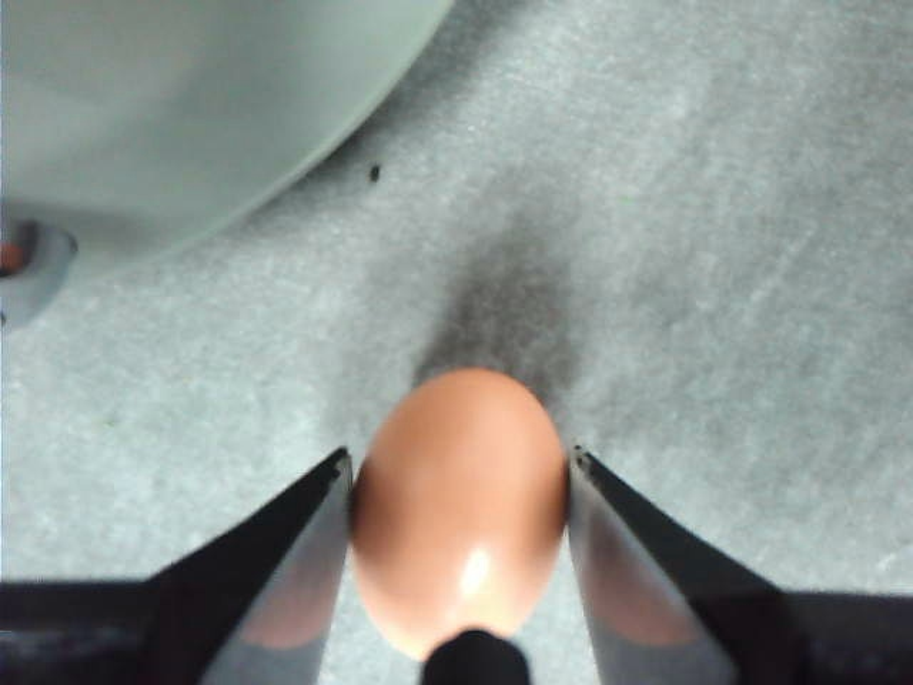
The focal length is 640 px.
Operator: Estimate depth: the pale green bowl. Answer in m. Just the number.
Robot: 0.138
